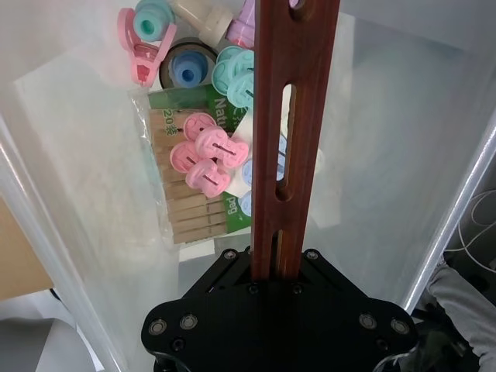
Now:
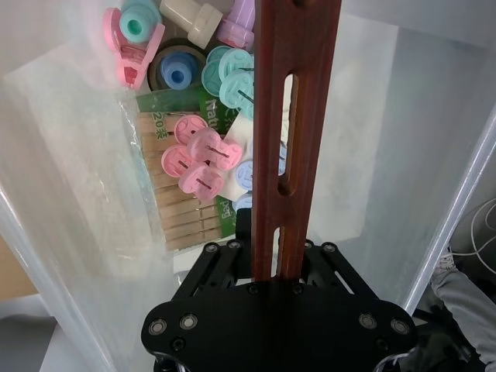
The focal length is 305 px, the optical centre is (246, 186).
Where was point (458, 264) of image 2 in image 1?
[448, 260]
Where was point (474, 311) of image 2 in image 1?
[465, 305]
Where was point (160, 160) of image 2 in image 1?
[169, 156]
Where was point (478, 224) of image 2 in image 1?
[465, 219]
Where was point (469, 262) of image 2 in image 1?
[458, 258]
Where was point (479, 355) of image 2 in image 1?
[472, 348]
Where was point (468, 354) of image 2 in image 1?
[463, 349]
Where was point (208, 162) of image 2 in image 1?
[214, 159]
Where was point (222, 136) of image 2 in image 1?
[230, 134]
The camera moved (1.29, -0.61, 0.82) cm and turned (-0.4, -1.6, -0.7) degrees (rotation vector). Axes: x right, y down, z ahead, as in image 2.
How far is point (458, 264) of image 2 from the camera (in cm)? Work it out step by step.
Same point in image 1: (448, 260)
Lens distortion: small
With the camera's turn undone = (448, 260) rotated by (0.4, 1.6, 0.7) degrees = (459, 262)
Parallax in y = 262 - 264 = -2 px, too small to triangulate
Depth ≈ 130.8 cm
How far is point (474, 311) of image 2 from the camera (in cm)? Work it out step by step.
Same point in image 1: (465, 305)
Lens distortion: small
With the camera's turn undone = (465, 305) rotated by (0.4, 1.6, 0.7) degrees = (476, 308)
Parallax in y = 308 - 311 = -3 px, too small to triangulate
Depth ≈ 110.9 cm
